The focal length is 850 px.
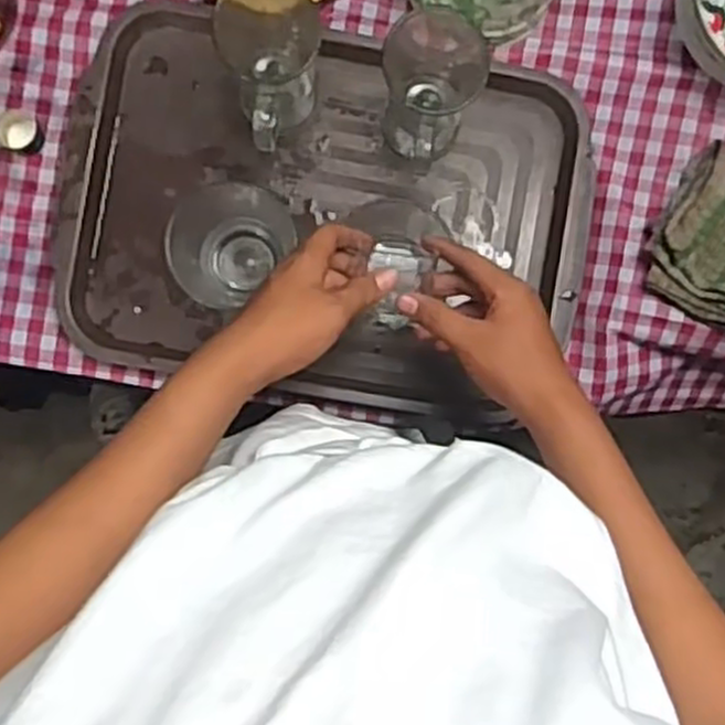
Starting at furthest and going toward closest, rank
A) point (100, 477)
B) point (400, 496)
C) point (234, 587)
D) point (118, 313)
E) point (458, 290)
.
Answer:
point (118, 313), point (458, 290), point (100, 477), point (400, 496), point (234, 587)

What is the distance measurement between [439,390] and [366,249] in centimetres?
17.5

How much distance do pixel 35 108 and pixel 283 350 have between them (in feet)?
1.239

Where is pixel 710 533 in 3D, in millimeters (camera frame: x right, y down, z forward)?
(620, 305, 1481)

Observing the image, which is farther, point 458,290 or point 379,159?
point 379,159

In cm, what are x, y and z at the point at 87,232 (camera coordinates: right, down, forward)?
(-22.9, -10.9, 72.9)

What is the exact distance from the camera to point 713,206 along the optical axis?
0.675m

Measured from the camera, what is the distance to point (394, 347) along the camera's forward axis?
2.412ft

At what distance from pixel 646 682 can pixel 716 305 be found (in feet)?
1.193

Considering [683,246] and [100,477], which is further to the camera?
[683,246]

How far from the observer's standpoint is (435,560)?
34.2 centimetres

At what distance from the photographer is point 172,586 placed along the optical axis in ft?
1.011

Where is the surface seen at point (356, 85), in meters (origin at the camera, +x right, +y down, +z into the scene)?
(-0.004, -0.242, 0.750)

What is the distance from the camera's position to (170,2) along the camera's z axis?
74.0 centimetres

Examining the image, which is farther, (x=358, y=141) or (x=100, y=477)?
(x=358, y=141)

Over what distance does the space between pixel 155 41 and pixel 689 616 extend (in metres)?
0.613

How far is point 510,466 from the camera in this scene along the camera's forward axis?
42.2 cm

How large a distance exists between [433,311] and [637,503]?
0.596 ft

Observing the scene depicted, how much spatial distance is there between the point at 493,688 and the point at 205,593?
10.7 centimetres

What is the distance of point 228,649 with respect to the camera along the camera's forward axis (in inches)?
11.07

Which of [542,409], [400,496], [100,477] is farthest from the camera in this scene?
[542,409]

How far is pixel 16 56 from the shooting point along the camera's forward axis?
74.6 centimetres

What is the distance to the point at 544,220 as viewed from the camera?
73.4 centimetres
